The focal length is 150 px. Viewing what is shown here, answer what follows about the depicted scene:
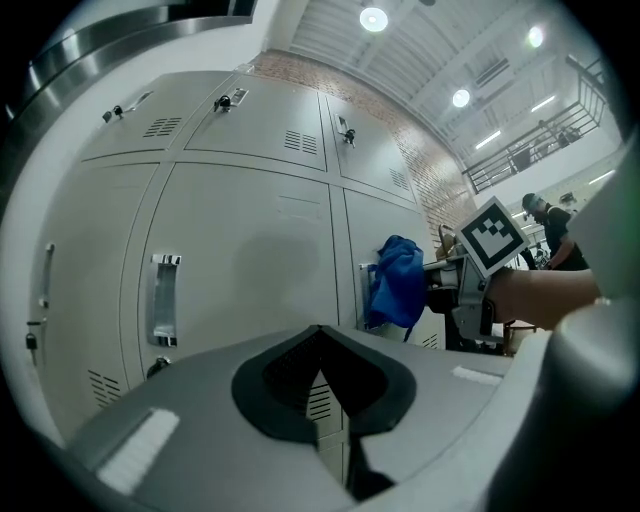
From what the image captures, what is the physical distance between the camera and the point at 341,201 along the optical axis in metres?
0.263

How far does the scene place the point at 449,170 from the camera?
2834mm

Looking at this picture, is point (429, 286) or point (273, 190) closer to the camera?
point (429, 286)

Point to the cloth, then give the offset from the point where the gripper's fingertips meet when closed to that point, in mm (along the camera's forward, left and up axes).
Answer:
(397, 282), offset (80, -96, 16)

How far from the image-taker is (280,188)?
22.1 centimetres

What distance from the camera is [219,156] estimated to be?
0.192 m

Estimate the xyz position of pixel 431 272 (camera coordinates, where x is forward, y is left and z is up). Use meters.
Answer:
(0.170, -0.144, -0.023)

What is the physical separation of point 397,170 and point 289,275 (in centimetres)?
45.0

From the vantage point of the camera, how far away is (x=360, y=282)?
0.234m

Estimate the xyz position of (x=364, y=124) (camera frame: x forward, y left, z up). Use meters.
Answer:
(0.422, -0.154, 0.458)

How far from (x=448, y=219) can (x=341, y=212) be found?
2.778 m

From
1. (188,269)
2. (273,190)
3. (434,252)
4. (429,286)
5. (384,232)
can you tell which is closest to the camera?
(188,269)

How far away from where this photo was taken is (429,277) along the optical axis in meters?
0.174

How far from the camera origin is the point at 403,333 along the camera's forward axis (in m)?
0.244

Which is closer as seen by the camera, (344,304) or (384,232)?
(344,304)

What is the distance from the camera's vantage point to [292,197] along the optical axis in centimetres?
22.5

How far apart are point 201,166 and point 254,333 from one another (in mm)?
253

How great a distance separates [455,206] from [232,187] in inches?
143.08
